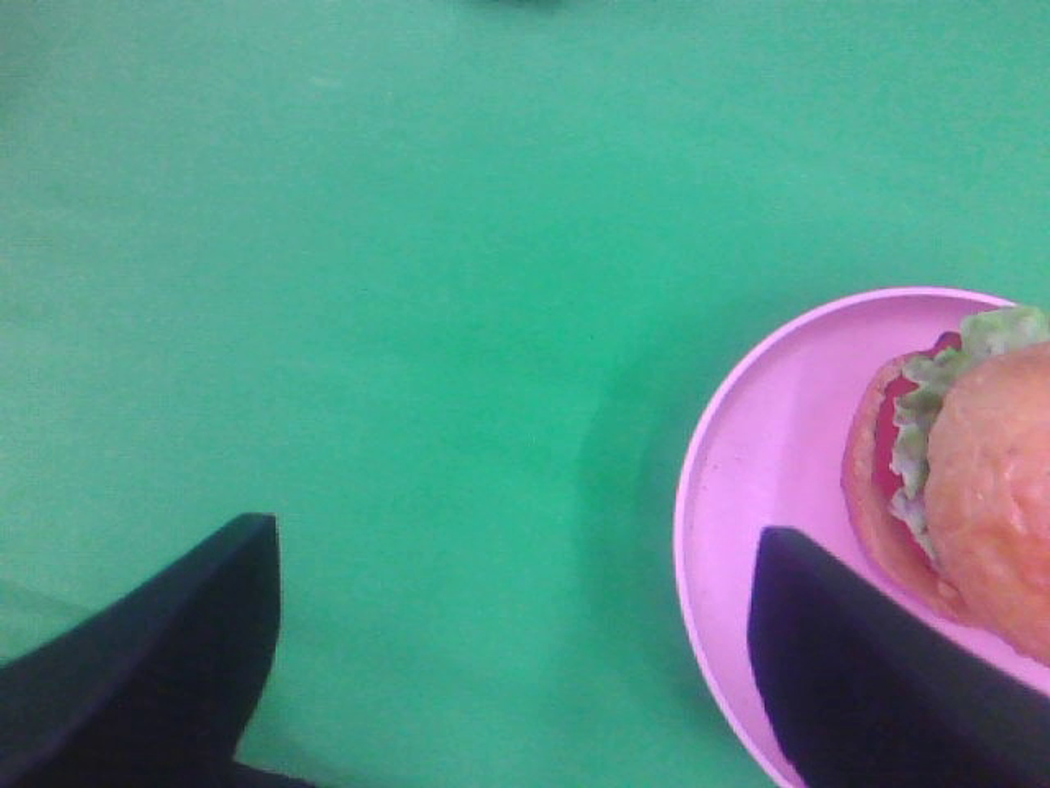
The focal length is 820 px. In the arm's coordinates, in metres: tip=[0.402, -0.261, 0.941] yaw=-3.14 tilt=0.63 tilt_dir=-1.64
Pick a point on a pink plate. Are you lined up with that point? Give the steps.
Pink plate: at (771, 491)
Where the gripper would land if lowered straight down: (483, 581)
Offset right in the picture ≈ 0.108 m
Offset up in the picture ≈ 0.034 m
Picture right, in the arm's axes = (cos(yaw), sin(yaw)) = (cos(-3.14), sin(-3.14)) = (-1.000, -0.002)
Picture up, in the arm's axes = (-sin(yaw), cos(yaw)) = (0.002, -1.000)
Move = offset right * picture right + offset up * picture up = 0.108 * (-1.000, -0.002) + 0.034 * (0.002, -1.000) = (-0.108, -0.034) m
New position = tip + move = (0.402, -0.261) + (-0.108, -0.034) = (0.294, -0.295) m
Length of the move = sqrt((-0.108)^2 + (-0.034)^2) = 0.113 m
Lined up (within 0.02 m)? 0.113 >= 0.02, so no
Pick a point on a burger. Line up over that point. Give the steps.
Burger: at (970, 475)
Where the gripper would land if lowered straight down: (483, 581)
Offset right in the picture ≈ 0.138 m
Offset up in the picture ≈ 0.031 m
Picture right, in the arm's axes = (cos(yaw), sin(yaw)) = (cos(-3.14), sin(-3.14)) = (-1.000, -0.002)
Picture up, in the arm's axes = (-sin(yaw), cos(yaw)) = (0.002, -1.000)
Move = offset right * picture right + offset up * picture up = 0.138 * (-1.000, -0.002) + 0.031 * (0.002, -1.000) = (-0.138, -0.031) m
New position = tip + move = (0.402, -0.261) + (-0.138, -0.031) = (0.264, -0.292) m
Length of the move = sqrt((-0.138)^2 + (-0.031)^2) = 0.141 m
Already lined up (within 0.02 m)? 0.141 >= 0.02, so no
